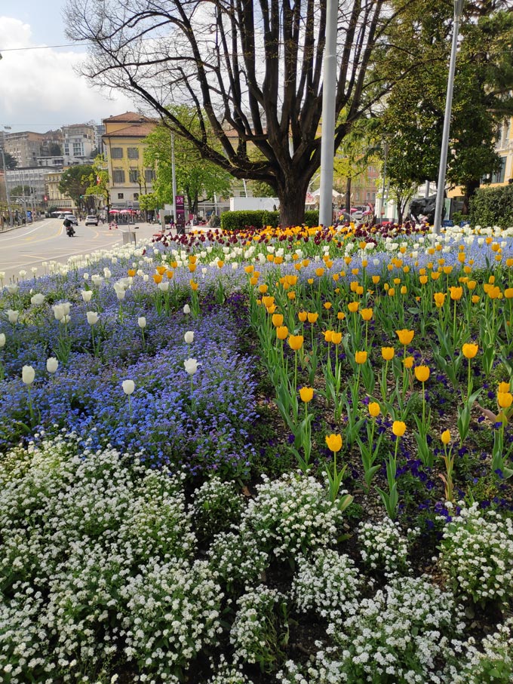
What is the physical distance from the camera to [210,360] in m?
4.20

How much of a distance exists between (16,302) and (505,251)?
20.9 feet

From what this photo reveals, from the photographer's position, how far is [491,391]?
361 centimetres

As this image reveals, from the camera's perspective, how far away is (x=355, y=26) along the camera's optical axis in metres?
13.0

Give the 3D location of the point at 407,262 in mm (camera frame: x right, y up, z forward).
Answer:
(1940, 1031, 6750)

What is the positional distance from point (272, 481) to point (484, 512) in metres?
1.11

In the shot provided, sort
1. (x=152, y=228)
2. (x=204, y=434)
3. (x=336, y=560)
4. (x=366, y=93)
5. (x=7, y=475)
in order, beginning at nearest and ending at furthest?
(x=336, y=560) → (x=7, y=475) → (x=204, y=434) → (x=366, y=93) → (x=152, y=228)

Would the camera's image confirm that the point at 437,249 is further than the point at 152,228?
No

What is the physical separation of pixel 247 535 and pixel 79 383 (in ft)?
6.49

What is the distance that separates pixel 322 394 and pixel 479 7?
104 feet

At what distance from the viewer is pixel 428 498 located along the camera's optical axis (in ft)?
9.22

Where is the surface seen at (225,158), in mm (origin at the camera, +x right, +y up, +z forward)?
(-881, 5161, 14742)

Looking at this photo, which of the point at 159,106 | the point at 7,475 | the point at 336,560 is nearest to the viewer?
the point at 336,560

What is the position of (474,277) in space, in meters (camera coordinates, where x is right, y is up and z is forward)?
(2.51, 0.74, 6.01)

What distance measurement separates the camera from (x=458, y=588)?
90.4 inches

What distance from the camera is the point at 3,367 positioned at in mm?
4293

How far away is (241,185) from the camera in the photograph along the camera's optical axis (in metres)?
77.7

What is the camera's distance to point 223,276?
6.96 m

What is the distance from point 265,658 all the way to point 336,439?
94 cm

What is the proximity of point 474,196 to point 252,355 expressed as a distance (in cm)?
2170

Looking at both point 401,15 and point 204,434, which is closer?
point 204,434

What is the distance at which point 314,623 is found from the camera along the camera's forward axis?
2254 mm

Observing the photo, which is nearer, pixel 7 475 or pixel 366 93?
pixel 7 475
